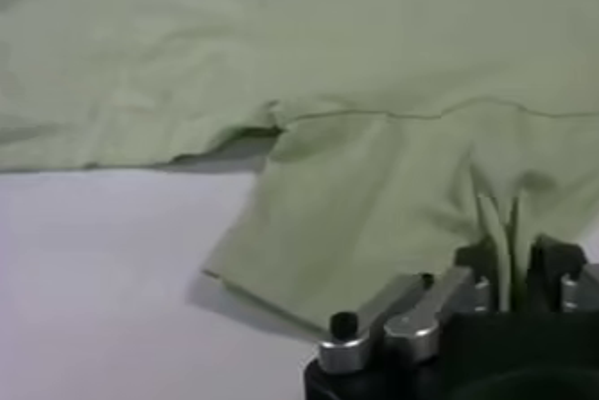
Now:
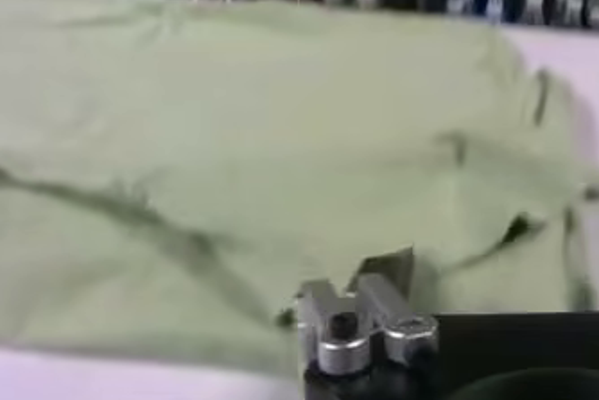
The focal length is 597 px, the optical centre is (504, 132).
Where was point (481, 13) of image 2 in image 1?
out of view
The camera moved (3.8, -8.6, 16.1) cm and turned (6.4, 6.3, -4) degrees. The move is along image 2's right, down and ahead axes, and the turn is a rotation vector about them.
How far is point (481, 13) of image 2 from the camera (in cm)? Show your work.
In image 1: out of view, so can't triangulate
Estimated depth ~ 127.5 cm
